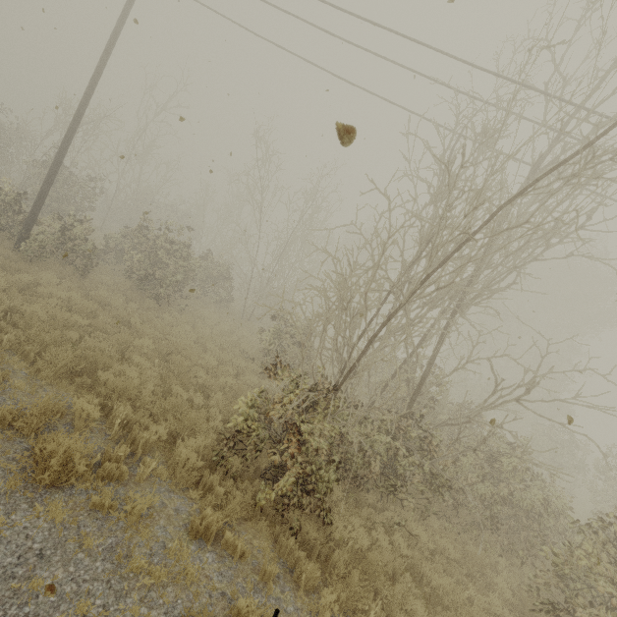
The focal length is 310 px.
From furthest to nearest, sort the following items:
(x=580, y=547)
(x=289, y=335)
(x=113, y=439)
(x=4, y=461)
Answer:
(x=289, y=335), (x=580, y=547), (x=113, y=439), (x=4, y=461)

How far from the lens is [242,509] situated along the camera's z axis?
5.28m

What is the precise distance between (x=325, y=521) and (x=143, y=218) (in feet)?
48.1

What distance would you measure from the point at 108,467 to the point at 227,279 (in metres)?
15.1

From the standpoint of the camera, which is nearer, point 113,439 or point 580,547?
point 113,439

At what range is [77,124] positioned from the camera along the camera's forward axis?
11542mm

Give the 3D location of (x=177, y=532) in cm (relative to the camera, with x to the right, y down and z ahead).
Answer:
(-195, 333, 463)

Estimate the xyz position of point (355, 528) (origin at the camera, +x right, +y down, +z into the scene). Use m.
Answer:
(0.93, 4.40, 6.27)

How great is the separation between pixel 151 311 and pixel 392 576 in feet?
39.0

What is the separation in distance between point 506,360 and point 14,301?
32223 millimetres

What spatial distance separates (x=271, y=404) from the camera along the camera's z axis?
6.49 m

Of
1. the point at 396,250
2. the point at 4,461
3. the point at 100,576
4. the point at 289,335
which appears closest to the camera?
the point at 100,576

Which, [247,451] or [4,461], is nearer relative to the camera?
[4,461]

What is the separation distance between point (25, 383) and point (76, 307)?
14.5 ft

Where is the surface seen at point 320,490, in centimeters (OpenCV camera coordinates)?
(21, 323, 555)

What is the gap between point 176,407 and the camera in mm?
7056

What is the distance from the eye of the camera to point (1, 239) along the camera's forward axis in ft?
39.2

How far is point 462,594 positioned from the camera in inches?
226

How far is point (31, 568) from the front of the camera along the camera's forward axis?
3410 mm

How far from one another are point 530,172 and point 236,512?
9.91m

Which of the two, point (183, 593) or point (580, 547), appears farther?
point (580, 547)

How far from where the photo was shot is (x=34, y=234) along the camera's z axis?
11439 millimetres

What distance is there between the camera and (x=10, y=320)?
26.1ft
